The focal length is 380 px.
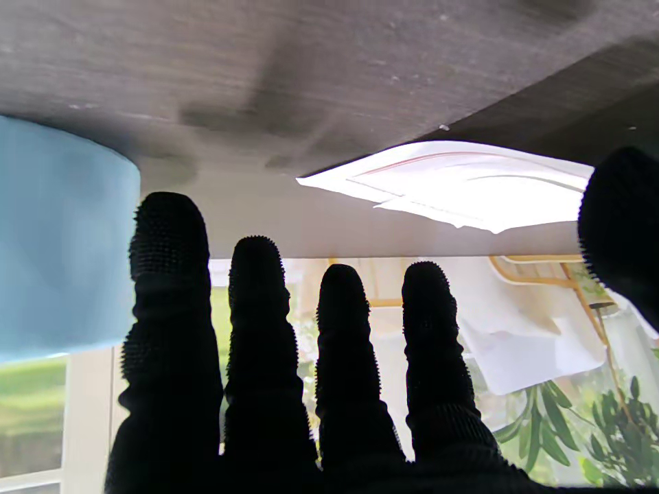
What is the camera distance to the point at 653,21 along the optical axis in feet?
0.25

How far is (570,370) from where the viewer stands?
61.9 centimetres

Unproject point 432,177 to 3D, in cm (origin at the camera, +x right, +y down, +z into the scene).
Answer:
(4.7, -3.2, 17.3)

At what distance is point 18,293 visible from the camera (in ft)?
0.32

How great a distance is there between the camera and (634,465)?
23.53 inches

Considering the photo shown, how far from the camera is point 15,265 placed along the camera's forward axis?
97mm

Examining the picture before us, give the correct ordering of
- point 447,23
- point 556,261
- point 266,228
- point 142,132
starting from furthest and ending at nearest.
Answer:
1. point 556,261
2. point 266,228
3. point 142,132
4. point 447,23

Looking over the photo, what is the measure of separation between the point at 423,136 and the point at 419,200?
0.294ft

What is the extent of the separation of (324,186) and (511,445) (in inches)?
20.91

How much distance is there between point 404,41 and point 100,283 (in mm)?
107

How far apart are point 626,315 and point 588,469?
1.109 feet

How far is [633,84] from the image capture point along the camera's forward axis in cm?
9.9

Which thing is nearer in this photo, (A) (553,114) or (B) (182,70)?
(B) (182,70)

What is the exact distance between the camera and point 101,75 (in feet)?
0.28

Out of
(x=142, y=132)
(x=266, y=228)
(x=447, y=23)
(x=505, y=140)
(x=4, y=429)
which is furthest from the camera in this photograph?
(x=4, y=429)

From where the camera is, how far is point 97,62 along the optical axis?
0.262 ft

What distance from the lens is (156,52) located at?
78 millimetres

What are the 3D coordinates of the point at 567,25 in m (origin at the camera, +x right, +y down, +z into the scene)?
(0.049, -0.046, 0.075)

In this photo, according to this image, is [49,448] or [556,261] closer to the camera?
[49,448]

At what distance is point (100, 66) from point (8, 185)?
45 millimetres

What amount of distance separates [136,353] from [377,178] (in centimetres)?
11.8

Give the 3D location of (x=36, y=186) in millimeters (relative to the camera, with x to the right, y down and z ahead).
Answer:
(-80, -16, 102)
